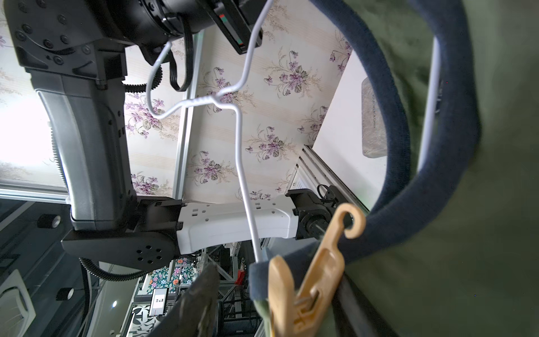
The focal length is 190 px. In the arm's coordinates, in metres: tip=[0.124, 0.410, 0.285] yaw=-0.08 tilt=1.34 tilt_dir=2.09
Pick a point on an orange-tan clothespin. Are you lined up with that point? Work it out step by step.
Orange-tan clothespin: pixel (294, 321)
Spot straight below the gripper: (533, 275)
Error right in the picture ≈ 0.024 m (measured parallel to the ground, though from here the point appears left of the landing spot)
Error up in the picture ≈ -0.013 m
Picture right, in the arm's axes = (cos(yaw), sin(yaw)) = (cos(-0.08), sin(-0.08)) = (0.997, -0.080)
Picture up, in the arm's axes = (-sin(yaw), cos(yaw)) = (0.080, 0.997)
Move = error right · picture right + error up · picture up = 0.024 · (0.997, -0.080) + (-0.013) · (0.080, 0.997) = (0.023, -0.015) m
Target = tip + move = (0.124, 0.410) + (0.023, -0.015) = (0.147, 0.395) m
Length of the move = √(0.023² + (-0.015)²) = 0.027 m
Lined up (within 0.02 m)? 0.027 ≥ 0.02, so no
